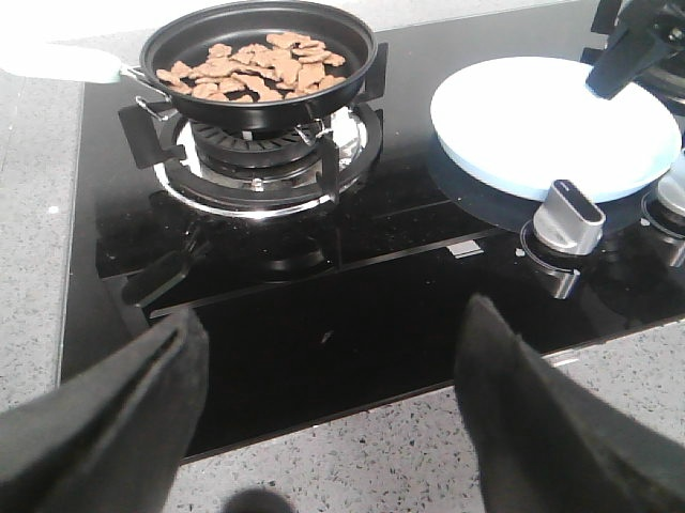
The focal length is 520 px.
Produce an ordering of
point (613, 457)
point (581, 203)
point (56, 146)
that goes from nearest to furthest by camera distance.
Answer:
point (613, 457), point (581, 203), point (56, 146)

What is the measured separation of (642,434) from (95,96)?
1.728 feet

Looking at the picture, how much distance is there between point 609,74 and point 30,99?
51.7cm

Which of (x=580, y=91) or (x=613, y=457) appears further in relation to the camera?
(x=580, y=91)

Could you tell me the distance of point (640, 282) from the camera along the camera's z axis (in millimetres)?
324

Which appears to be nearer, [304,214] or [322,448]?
[322,448]

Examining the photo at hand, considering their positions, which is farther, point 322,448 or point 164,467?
point 322,448

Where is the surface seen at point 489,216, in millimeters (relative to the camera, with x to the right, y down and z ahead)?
(102, -12, 368)

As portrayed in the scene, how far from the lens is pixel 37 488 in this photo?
0.199 ft

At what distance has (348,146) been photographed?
412 millimetres

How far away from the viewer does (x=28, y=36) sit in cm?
57.8

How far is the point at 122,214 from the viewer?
0.378 m

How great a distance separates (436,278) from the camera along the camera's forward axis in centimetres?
32.9

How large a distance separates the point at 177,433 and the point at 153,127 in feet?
1.026

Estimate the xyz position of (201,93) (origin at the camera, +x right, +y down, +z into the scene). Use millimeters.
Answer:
(-97, -96, 362)

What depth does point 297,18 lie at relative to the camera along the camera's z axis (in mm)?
430

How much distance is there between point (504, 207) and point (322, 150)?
0.449ft

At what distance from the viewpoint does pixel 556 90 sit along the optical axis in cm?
46.3

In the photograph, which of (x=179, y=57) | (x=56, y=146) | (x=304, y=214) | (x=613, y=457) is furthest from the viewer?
(x=56, y=146)

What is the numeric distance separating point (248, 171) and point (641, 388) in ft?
0.917

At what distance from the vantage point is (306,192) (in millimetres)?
370

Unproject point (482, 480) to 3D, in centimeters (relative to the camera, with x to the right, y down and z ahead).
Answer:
(2.6, 4.7, 10.0)

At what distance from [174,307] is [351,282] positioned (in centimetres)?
10.8
